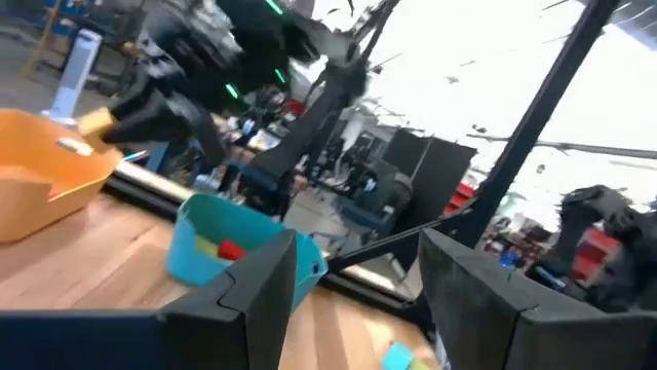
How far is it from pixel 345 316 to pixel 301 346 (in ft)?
0.459

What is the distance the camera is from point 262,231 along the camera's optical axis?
1.738 ft

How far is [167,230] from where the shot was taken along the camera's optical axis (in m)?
0.508

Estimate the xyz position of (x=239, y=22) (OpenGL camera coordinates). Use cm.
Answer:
(-8.6, 15.7, -31.4)

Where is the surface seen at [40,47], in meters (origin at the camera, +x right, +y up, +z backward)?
(-3.557, 1.715, -4.039)

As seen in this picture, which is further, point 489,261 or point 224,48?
point 224,48

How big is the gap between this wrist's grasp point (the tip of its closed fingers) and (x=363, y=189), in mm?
1516

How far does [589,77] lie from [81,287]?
12.693 feet

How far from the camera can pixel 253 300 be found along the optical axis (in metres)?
0.062

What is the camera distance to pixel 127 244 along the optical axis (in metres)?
0.426

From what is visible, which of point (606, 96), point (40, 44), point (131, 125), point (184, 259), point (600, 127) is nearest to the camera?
point (131, 125)

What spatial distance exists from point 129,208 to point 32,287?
23.0 cm

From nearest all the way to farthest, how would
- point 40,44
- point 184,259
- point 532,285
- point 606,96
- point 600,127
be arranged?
point 532,285 → point 184,259 → point 606,96 → point 600,127 → point 40,44

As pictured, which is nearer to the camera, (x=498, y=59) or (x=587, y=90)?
(x=587, y=90)

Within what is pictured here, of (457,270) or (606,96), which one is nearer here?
(457,270)

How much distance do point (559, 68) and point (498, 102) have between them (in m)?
3.690

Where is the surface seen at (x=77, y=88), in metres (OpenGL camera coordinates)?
(-2.436, 0.951, -3.165)

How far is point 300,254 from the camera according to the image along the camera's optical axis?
537mm

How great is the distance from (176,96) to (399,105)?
3.790 m

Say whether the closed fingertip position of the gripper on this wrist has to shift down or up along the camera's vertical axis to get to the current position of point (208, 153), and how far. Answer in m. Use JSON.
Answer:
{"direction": "up", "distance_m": 0.051}

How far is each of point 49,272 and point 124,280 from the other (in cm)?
6.6

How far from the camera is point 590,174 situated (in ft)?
12.097

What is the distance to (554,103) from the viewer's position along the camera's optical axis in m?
0.559

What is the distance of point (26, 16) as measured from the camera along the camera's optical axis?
13.053ft

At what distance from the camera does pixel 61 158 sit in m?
0.461

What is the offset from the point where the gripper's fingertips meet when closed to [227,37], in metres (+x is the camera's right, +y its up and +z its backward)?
(-0.111, 0.167, -0.215)

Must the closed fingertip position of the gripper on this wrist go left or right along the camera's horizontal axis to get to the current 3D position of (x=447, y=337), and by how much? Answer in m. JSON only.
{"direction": "right", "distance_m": 0.020}
